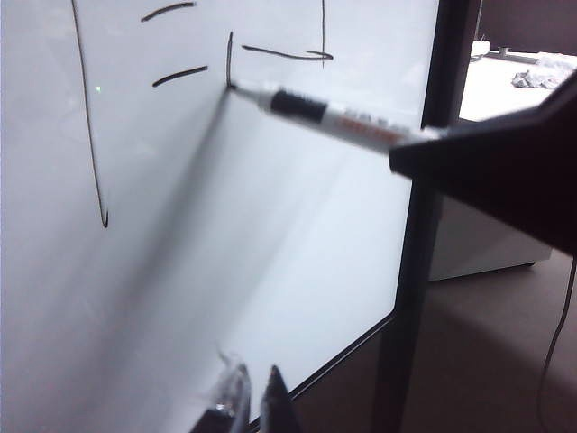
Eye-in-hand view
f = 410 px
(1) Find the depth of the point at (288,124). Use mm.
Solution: Somewhere near 258 mm.
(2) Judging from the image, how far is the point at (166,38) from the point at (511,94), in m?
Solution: About 0.983 m, straight-line.
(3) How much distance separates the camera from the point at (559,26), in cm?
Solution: Maybe 129.1 cm.
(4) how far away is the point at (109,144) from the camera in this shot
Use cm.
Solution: Close to 18.8 cm.
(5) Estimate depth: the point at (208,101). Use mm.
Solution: That's 214 mm.
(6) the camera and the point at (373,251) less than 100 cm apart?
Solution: yes
